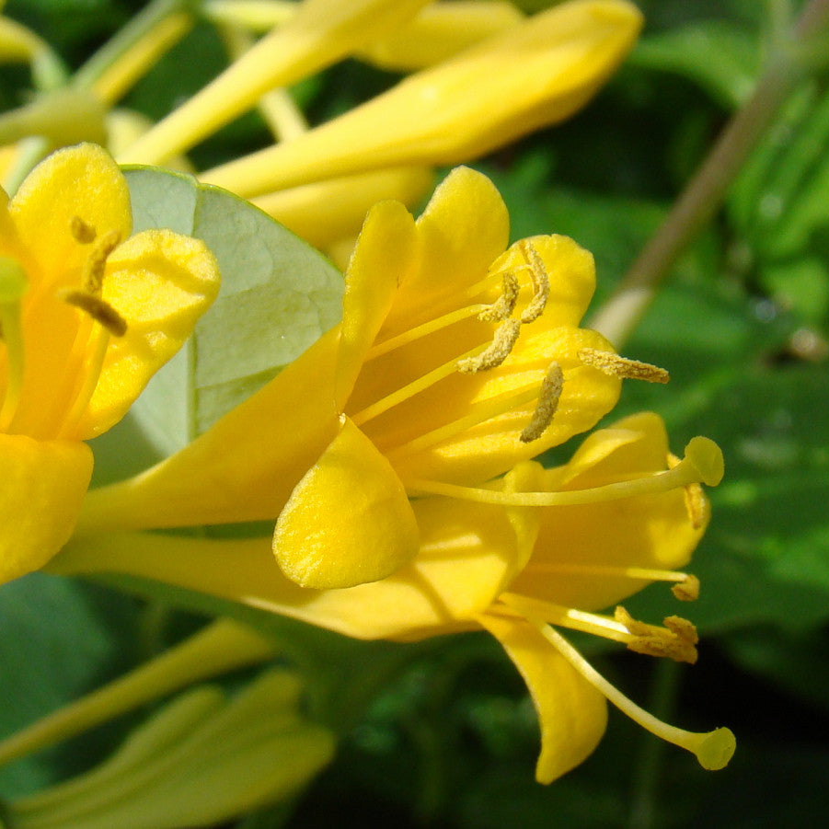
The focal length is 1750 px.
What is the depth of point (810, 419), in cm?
14.0
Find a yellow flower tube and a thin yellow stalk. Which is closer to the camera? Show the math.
Yellow flower tube: pixel (496, 573), depth ≈ 7.9 cm
Thin yellow stalk: pixel (137, 688), depth ≈ 10.6 cm
Comparison: 7.9 < 10.6
Closer to the camera: yellow flower tube
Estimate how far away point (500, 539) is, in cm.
7.9
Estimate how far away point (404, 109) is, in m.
0.097
